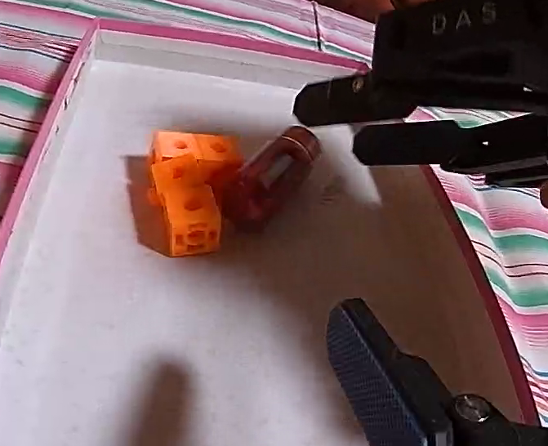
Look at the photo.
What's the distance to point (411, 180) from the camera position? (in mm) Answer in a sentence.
From the look of it, point (411, 180) is 265 mm from the camera.

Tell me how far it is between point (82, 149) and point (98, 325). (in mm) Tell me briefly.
The distance of point (82, 149) from point (98, 325) is about 102 mm.

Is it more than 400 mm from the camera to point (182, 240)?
no

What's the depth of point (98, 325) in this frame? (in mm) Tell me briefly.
The depth of point (98, 325) is 169 mm.

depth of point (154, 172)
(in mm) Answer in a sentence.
The estimated depth of point (154, 172) from the camera is 208 mm.

